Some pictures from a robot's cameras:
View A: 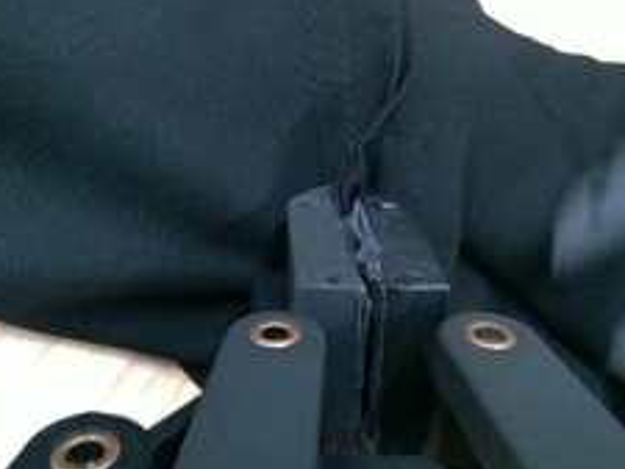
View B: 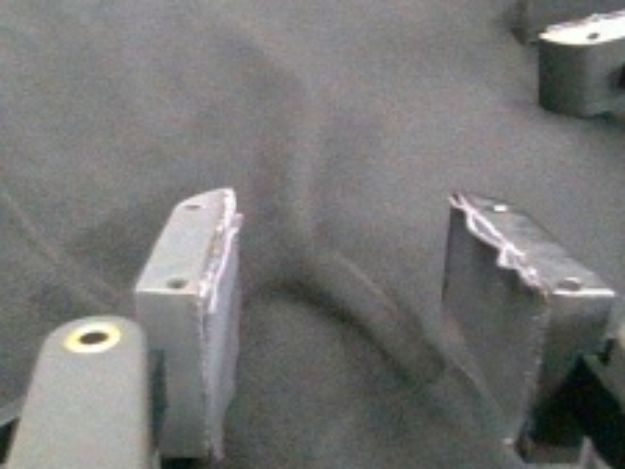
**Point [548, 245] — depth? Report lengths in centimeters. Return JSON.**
{"value_cm": 8.6}

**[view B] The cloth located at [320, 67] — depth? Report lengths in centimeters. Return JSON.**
{"value_cm": 14.9}

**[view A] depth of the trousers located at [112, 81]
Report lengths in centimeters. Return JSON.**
{"value_cm": 12.8}

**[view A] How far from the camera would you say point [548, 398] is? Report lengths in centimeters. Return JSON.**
{"value_cm": 6.2}

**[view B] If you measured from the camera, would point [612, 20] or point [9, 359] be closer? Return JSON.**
{"value": "point [9, 359]"}

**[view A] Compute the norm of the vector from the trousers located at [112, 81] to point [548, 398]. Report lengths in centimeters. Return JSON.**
{"value_cm": 10.6}

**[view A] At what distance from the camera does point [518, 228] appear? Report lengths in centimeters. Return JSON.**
{"value_cm": 16.7}

